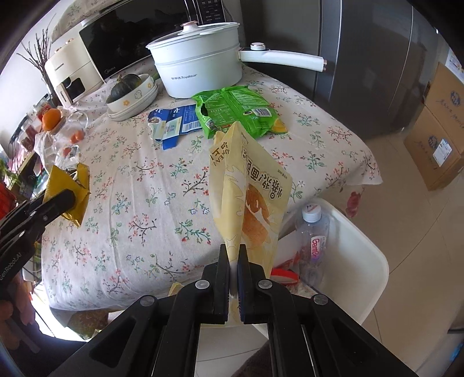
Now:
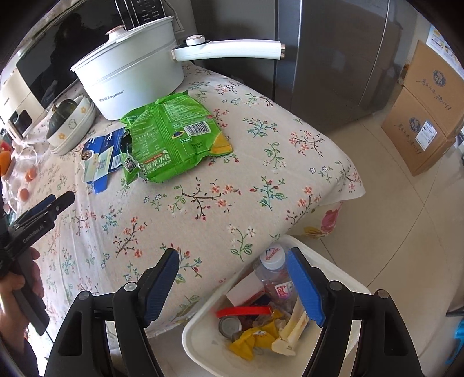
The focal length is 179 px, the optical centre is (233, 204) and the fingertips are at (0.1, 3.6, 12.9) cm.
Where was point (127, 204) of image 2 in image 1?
[199, 158]
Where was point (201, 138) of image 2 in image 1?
[265, 119]
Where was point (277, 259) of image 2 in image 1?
[316, 212]
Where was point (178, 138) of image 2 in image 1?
[248, 115]
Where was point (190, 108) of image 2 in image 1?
[254, 97]
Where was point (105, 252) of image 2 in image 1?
[171, 192]
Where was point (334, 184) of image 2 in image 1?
[358, 165]
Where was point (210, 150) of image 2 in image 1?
[271, 128]
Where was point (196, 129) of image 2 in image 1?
[261, 112]
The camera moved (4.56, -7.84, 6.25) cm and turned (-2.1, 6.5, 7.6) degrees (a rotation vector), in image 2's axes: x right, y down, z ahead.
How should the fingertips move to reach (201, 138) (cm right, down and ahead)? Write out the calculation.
Same point in image 1: (265, 119)
Lens distortion: too large to triangulate
Estimated depth ≈ 22.4 cm
Right of the camera ≈ -4.3 cm
Down from the camera ≈ -8.8 cm
Offset = (right, down, depth) − fingertips = (-4.3, -8.8, 22.4) − (0.1, 3.6, 12.9) = (-4.4, -12.4, 9.5) cm
Between the fingers? no
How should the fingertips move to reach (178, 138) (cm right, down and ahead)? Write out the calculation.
Same point in image 1: (248, 115)
Lens distortion: too large to triangulate
Estimated depth ≈ 21.6 cm
Right of the camera ≈ -7.2 cm
Down from the camera ≈ -8.7 cm
Offset = (right, down, depth) − fingertips = (-7.2, -8.7, 21.6) − (0.1, 3.6, 12.9) = (-7.3, -12.3, 8.7) cm
Between the fingers? no
